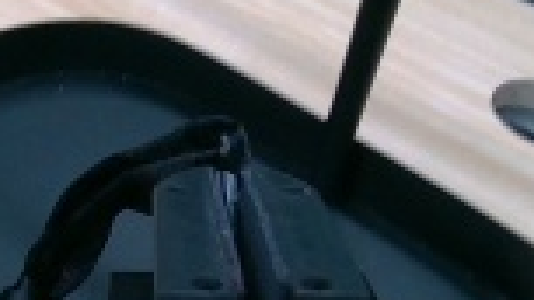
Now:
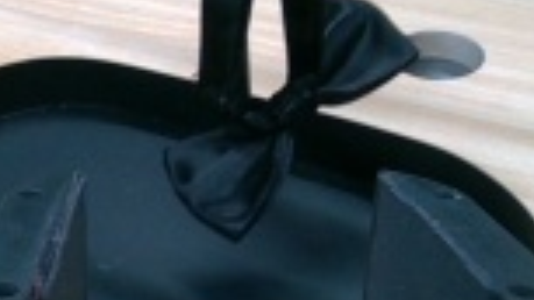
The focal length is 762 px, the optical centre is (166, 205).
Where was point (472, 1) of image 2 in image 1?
out of view
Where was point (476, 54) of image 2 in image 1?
out of view
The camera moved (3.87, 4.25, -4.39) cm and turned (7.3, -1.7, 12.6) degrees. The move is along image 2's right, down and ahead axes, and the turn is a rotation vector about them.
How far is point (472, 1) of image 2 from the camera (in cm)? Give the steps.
Same point in image 1: out of view, so can't triangulate
Estimated depth ~ 43.7 cm
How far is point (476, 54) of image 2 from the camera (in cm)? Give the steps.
Same point in image 1: out of view, so can't triangulate
Estimated depth ~ 40.0 cm
